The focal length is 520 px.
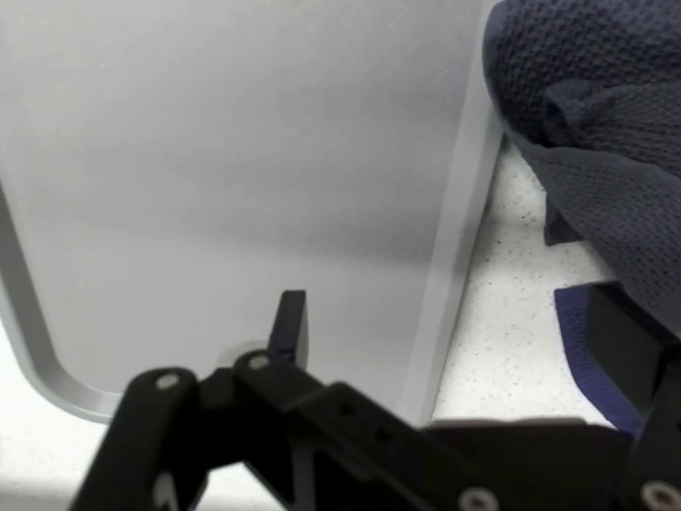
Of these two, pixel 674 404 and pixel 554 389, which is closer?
pixel 674 404

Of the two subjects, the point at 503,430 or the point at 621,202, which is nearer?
the point at 503,430

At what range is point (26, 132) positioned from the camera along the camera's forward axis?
11.67 inches

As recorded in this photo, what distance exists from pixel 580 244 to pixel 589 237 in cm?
4.3

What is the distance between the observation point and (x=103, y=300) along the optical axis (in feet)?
1.192

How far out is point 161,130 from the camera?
289 millimetres

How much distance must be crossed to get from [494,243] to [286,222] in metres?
0.127

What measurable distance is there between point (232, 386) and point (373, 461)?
4.7 cm

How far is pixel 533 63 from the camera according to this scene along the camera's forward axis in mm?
222

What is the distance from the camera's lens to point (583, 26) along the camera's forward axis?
8.12 inches

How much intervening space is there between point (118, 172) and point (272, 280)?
0.112 m

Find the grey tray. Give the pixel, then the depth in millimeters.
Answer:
[232, 177], 300 millimeters

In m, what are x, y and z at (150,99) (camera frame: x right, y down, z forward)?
(-0.102, -0.084, 0.279)

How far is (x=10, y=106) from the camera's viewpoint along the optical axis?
0.946 feet

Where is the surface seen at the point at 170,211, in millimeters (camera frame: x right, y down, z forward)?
(-103, -27, 317)

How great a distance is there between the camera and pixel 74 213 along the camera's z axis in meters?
0.325

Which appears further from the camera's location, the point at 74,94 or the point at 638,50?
the point at 74,94

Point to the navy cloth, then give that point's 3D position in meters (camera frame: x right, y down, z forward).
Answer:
(572, 333), at (0.153, 0.051, 0.339)

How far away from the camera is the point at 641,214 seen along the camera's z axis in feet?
0.784
